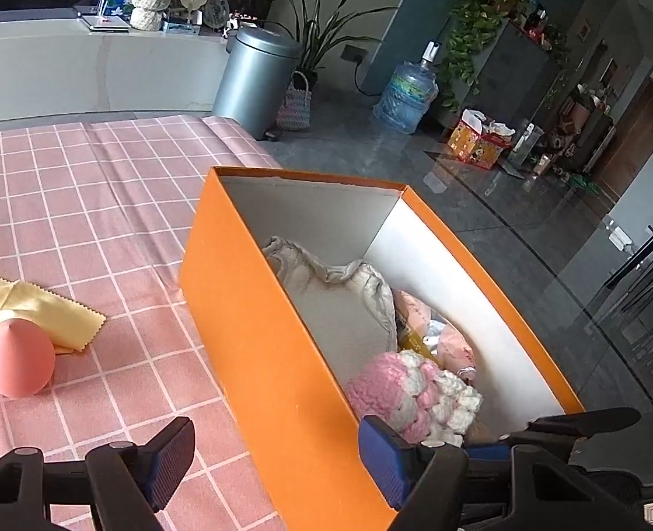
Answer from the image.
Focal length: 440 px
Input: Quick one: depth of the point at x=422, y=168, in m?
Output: The distance between the lens and the point at x=422, y=168 is 2.144 m.
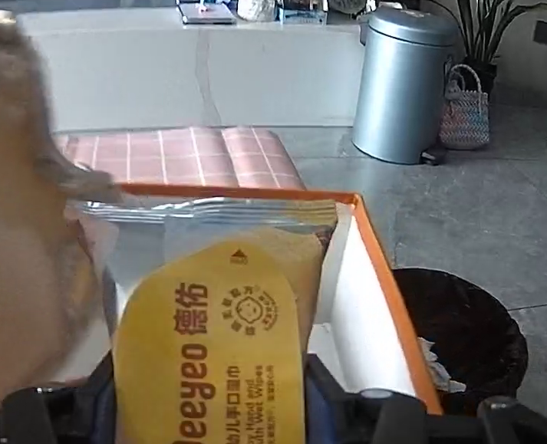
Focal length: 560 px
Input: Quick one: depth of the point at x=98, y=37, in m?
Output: The distance between the lens and the point at x=98, y=37 is 1.452 m.
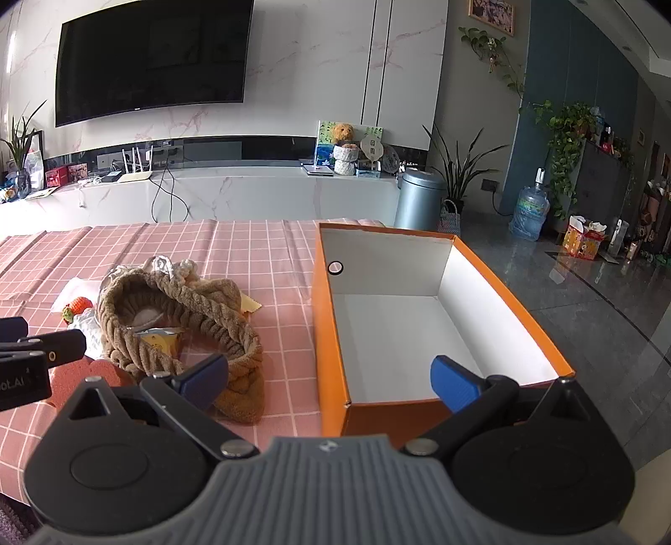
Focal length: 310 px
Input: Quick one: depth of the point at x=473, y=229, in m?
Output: The distance between the lens and the point at x=473, y=229 is 2.077 m.
